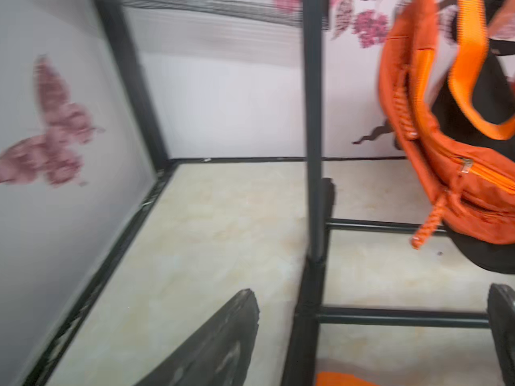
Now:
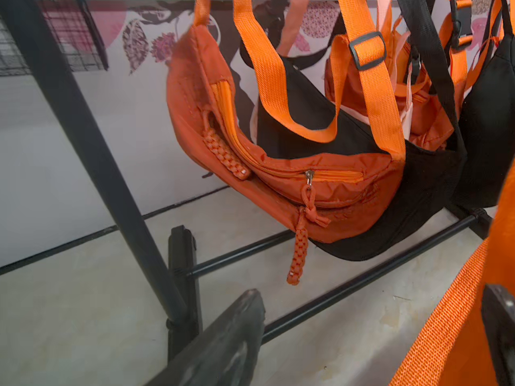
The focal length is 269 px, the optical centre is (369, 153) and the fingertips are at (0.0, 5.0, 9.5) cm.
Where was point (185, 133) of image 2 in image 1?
[384, 82]
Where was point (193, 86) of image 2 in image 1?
[403, 45]
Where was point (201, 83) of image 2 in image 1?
[410, 45]
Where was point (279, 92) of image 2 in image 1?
[471, 73]
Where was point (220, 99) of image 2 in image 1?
[419, 64]
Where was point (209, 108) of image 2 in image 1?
[407, 68]
